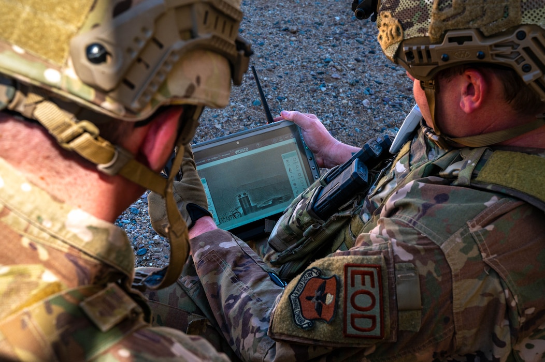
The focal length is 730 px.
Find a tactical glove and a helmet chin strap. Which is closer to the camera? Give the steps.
Tactical glove: at (181, 196), depth ≈ 109.9 cm
Helmet chin strap: at (113, 165), depth ≈ 72.2 cm
Depths: 72.2 < 109.9
Answer: helmet chin strap
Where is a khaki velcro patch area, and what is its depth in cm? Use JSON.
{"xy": [339, 302], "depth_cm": 85.8}
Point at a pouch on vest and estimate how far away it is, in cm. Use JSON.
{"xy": [316, 219], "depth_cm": 108.8}
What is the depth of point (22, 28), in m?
0.690
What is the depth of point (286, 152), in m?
1.219
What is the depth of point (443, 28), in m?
0.866
